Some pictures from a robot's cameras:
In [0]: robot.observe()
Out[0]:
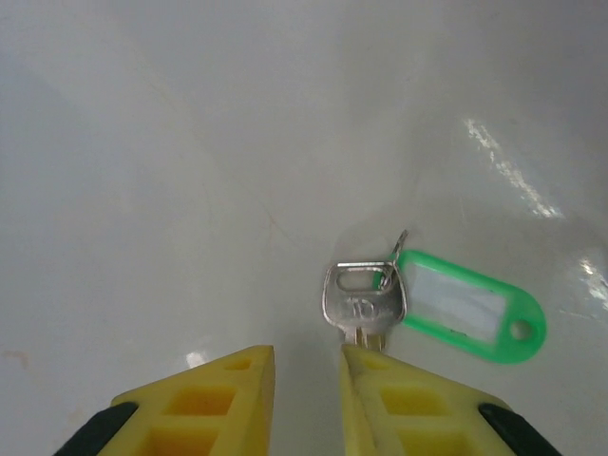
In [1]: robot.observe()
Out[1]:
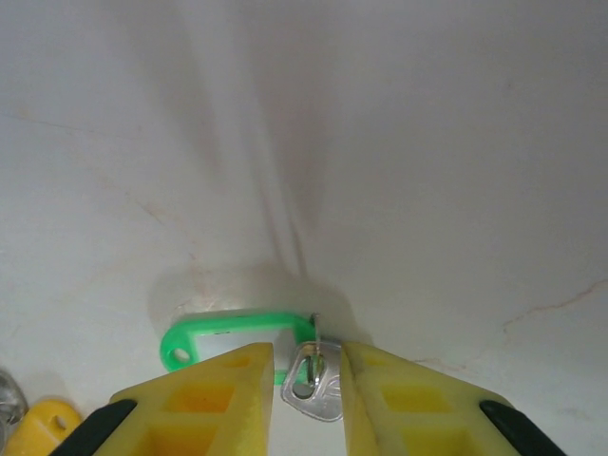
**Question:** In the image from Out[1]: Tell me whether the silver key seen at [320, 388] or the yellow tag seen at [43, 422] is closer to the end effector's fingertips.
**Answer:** The silver key.

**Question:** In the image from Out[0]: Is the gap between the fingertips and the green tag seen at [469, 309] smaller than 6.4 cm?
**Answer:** Yes.

